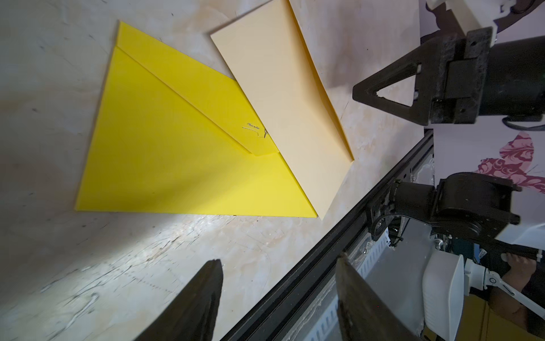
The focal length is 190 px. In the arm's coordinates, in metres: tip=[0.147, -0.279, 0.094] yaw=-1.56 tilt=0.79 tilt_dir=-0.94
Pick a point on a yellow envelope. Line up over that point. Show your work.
Yellow envelope: at (184, 153)
Where the gripper would land: (211, 223)
Offset right in the image ≈ -0.020 m
Offset up in the image ≈ 0.056 m
Image right, in the arm's axes = (cos(yaw), sin(yaw)) = (cos(-1.56), sin(-1.56)) = (0.011, -1.000)
Image up, in the arm's axes = (-sin(yaw), cos(yaw)) = (1.000, 0.011)
Move = offset right × image right + offset up × image up = -0.020 × (0.011, -1.000) + 0.056 × (1.000, 0.011) = (0.056, 0.021) m
Goal = tip + move = (0.147, -0.279) + (0.056, 0.021) = (0.203, -0.258) m
Distance to move = √(0.056² + 0.021²) = 0.060 m
Lined up already (within 0.02 m)? 0.060 ≥ 0.02, so no
